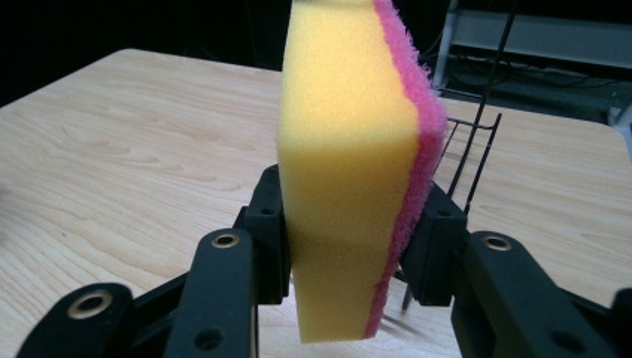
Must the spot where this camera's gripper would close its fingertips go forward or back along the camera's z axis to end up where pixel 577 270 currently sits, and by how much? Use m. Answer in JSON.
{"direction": "forward", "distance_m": 0.124}

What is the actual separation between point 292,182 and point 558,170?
342mm

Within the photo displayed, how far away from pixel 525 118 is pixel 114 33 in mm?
1267

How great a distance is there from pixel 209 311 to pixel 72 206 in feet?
1.195

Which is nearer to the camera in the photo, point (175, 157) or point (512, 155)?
point (512, 155)

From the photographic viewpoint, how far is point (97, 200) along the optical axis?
1.094ft

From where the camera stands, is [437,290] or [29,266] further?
[29,266]

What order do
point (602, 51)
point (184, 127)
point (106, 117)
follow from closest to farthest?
point (184, 127)
point (106, 117)
point (602, 51)

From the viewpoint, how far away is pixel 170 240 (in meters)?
0.286

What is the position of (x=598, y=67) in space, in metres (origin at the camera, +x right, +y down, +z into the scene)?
(1.342, -0.526, 1.527)

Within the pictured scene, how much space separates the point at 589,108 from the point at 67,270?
1890 mm

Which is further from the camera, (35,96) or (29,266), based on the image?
(35,96)

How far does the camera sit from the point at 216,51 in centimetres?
158.0

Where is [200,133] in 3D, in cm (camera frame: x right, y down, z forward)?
(-14.3, -5.6, 40.4)

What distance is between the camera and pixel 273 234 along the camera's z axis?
7.5cm

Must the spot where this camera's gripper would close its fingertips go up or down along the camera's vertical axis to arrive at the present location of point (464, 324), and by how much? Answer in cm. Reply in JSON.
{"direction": "down", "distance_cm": 2.5}

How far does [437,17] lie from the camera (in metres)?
1.409

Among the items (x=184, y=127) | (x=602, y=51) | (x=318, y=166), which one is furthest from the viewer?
(x=602, y=51)

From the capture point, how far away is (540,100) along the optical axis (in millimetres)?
1514

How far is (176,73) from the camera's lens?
0.535 m

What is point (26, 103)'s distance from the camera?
505mm

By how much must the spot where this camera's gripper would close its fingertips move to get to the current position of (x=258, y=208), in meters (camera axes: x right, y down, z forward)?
(-0.022, 0.001, -0.034)

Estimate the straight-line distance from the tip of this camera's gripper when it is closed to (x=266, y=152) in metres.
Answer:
0.263

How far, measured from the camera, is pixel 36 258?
286 mm

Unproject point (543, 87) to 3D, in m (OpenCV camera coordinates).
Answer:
(1.129, -0.453, 1.592)

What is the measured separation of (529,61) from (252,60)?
1.449 metres

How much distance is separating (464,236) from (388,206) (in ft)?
0.072
